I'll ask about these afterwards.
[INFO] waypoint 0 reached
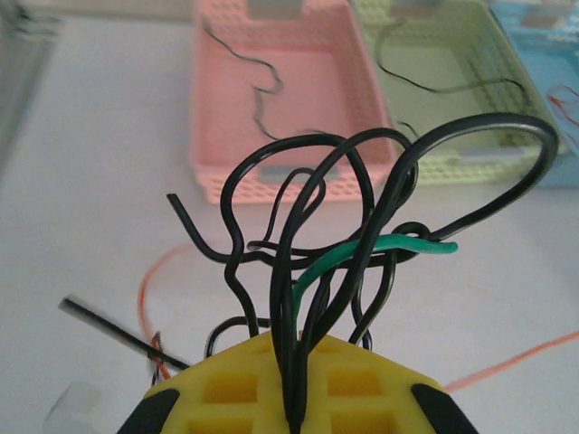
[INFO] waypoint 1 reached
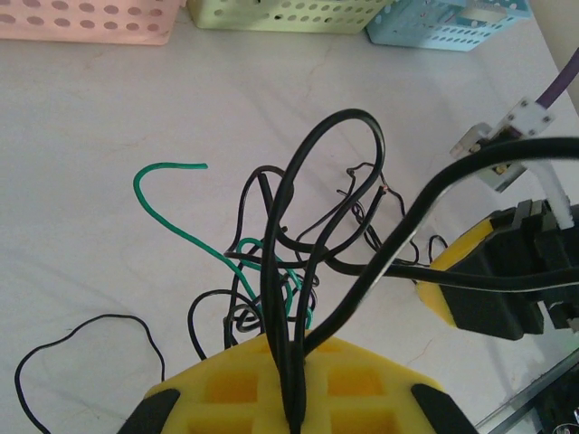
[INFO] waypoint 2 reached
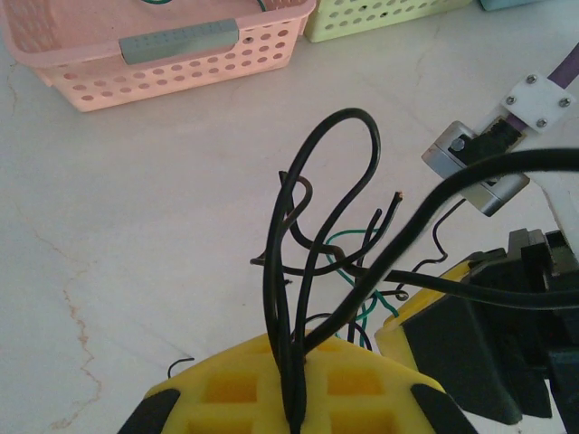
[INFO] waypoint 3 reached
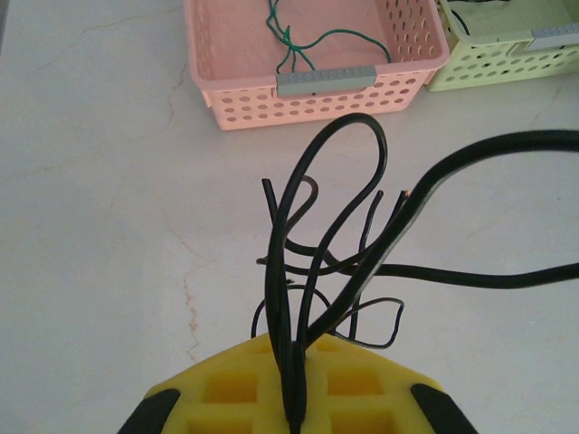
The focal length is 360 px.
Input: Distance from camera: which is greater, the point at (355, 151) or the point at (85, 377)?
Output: The point at (355, 151).
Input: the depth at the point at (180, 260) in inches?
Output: 12.3 inches.
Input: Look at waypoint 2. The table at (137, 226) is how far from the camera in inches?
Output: 11.3 inches.
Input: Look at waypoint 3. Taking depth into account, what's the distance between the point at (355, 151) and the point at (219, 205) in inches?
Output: 5.6 inches.
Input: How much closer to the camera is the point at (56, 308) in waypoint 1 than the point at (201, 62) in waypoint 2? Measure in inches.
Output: 2.9 inches.
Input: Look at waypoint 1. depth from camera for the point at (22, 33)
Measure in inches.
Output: 9.1 inches.
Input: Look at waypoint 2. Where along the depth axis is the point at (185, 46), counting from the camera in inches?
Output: 9.5 inches.
